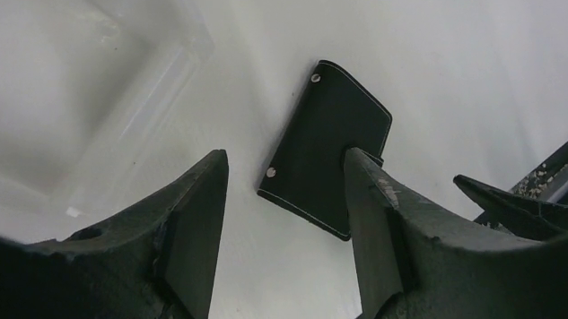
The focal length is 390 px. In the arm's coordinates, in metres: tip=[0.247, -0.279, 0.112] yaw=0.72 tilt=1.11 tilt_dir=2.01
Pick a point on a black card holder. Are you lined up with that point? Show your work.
Black card holder: at (341, 121)
Where the gripper would land if it went straight down: (204, 161)
Error right in the picture ~ 0.093 m
Error up in the picture ~ 0.029 m
Picture right, in the arm's axes = (cos(yaw), sin(yaw)) = (cos(0.72), sin(0.72)) = (0.752, 0.659)
Picture up, in the arm's axes = (-sin(yaw), cos(yaw)) = (-0.659, 0.752)
Move = error right * picture right + error up * picture up = 0.093 * (0.752, 0.659) + 0.029 * (-0.659, 0.752) = (0.051, 0.083) m
Target = tip + move = (0.247, -0.279) + (0.051, 0.083) = (0.298, -0.196) m
Distance to move = sqrt(0.051**2 + 0.083**2) = 0.097 m
Lined up (within 0.02 m)? 0.097 >= 0.02, so no
